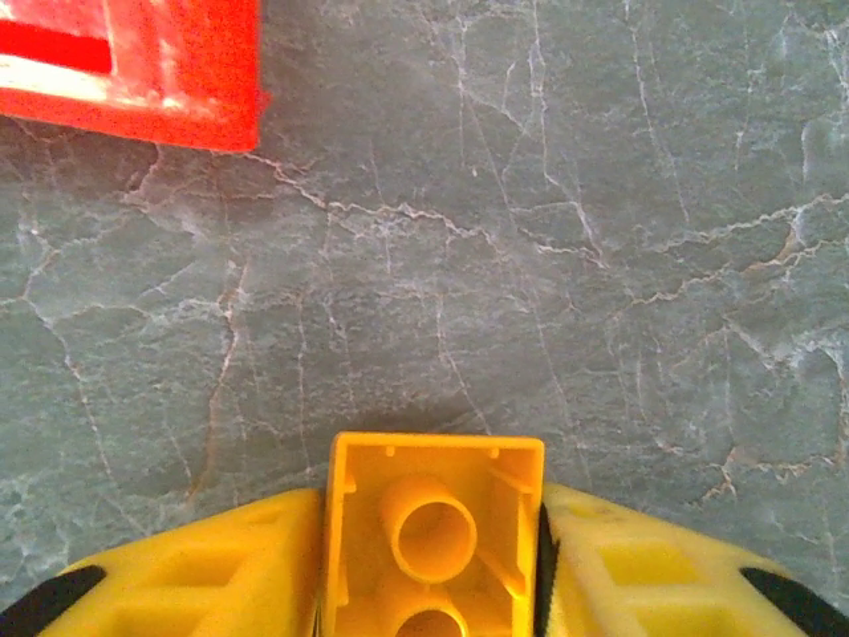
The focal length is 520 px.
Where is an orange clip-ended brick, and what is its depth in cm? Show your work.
Location: (434, 514)
Endpoints: (328, 534), (536, 540)
Size in pixels = √((536 − 328)² + (540 − 534)²) = 208 px
Real size ≈ 3.2 cm
Distance = focal length × real size ÷ size in pixels = 520 × 3.2 ÷ 208 = 8.0 cm
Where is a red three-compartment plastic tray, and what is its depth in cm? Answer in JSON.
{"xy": [163, 72], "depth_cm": 5.7}
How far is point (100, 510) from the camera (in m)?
0.088
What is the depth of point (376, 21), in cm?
10.0
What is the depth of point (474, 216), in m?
0.103
